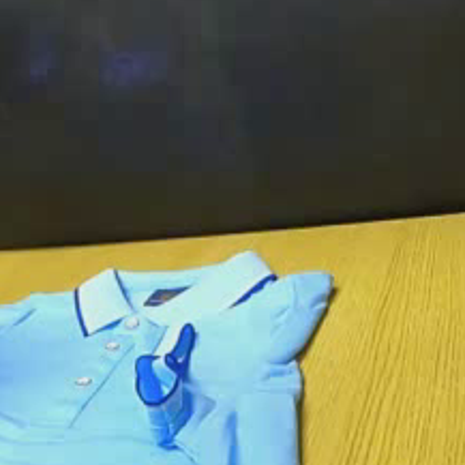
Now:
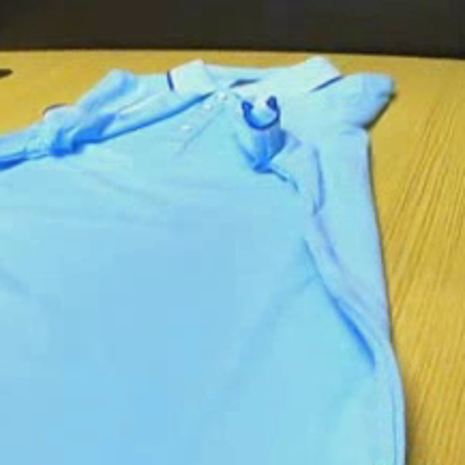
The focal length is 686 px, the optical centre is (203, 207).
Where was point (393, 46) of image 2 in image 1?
[337, 215]
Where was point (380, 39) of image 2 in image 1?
[320, 212]
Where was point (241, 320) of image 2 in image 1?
out of view
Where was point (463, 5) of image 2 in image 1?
[407, 150]
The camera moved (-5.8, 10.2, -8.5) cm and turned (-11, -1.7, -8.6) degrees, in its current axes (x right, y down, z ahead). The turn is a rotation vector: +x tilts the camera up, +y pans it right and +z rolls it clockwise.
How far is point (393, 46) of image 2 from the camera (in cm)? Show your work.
In image 1: (337, 215)
Lens distortion: too large to triangulate
Depth ≈ 73.2 cm
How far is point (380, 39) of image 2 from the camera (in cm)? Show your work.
In image 1: (320, 212)
Lens distortion: too large to triangulate
Depth ≈ 73.6 cm
